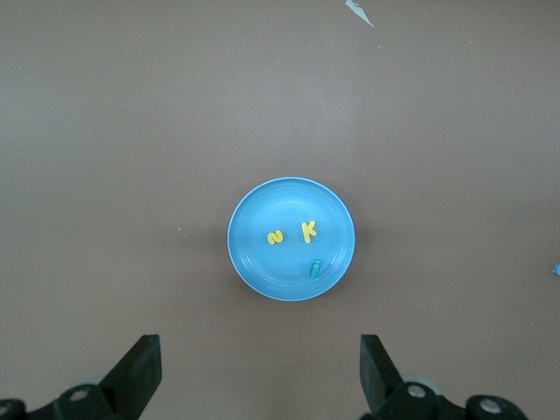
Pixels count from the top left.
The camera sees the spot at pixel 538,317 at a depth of 56.2 centimeters.
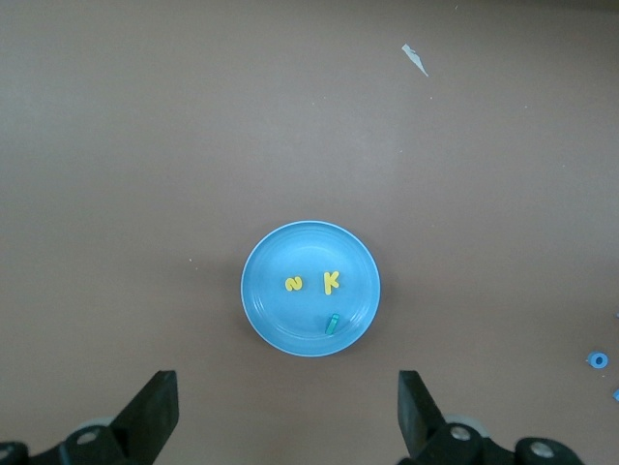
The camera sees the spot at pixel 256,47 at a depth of 52.6 centimeters.
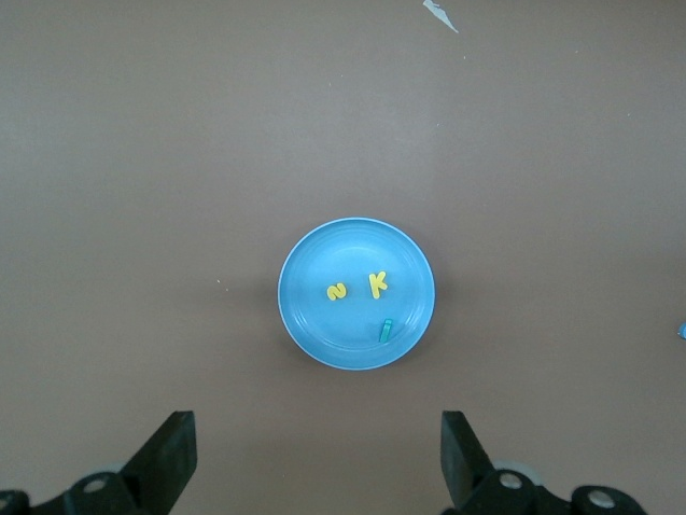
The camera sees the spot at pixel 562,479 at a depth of 58.1 centimeters.
